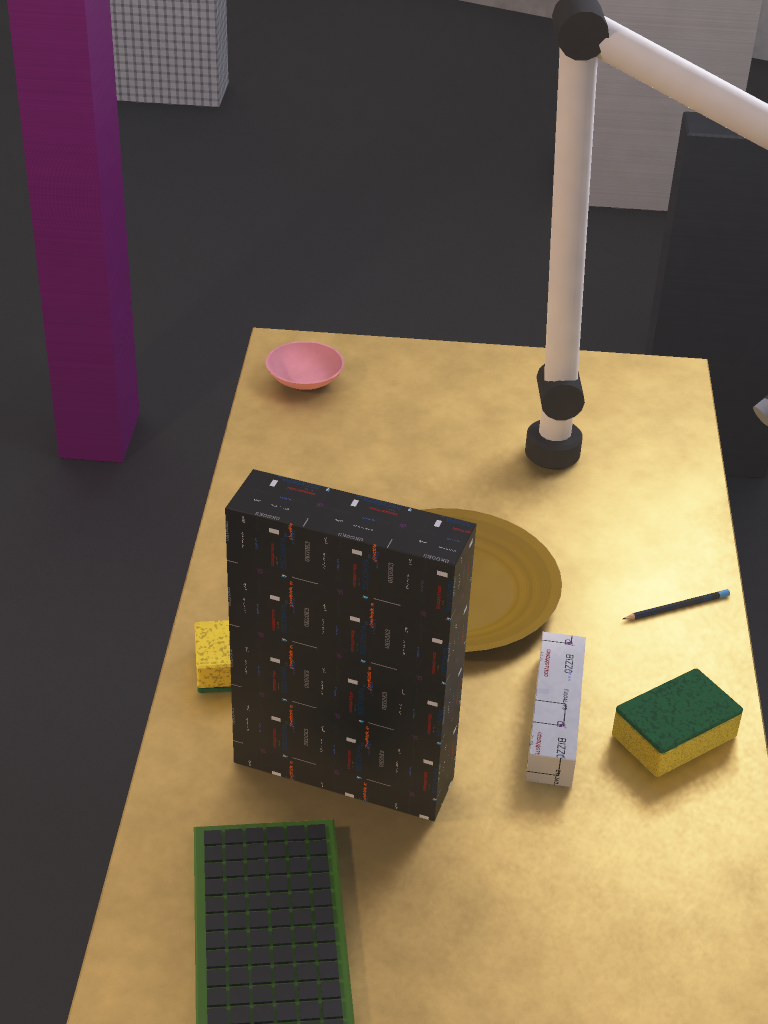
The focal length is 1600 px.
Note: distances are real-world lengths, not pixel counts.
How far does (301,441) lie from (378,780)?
0.598 m

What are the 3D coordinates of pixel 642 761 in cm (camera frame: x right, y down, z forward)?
(25.4, 24.5, 157.1)

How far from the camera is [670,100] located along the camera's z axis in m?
3.921

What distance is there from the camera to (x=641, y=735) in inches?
61.32

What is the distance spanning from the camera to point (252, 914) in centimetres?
139.6

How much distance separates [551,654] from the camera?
5.377 ft

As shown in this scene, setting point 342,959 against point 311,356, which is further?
point 311,356

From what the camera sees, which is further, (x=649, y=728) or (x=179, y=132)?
(x=179, y=132)

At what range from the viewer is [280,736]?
151.1 cm

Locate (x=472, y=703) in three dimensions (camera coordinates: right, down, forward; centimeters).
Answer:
(9.0, 19.5, 163.3)

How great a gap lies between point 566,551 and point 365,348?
1.578 ft

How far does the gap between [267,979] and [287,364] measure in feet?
3.161

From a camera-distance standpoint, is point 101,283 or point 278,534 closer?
point 278,534

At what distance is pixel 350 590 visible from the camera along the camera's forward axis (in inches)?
53.92

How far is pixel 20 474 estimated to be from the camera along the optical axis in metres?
3.139

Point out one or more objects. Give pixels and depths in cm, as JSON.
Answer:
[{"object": "box", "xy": [347, 640], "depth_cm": 140.6}, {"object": "pencil", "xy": [678, 604], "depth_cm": 175.5}]

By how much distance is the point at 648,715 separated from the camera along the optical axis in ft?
5.159

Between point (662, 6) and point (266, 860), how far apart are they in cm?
288.2
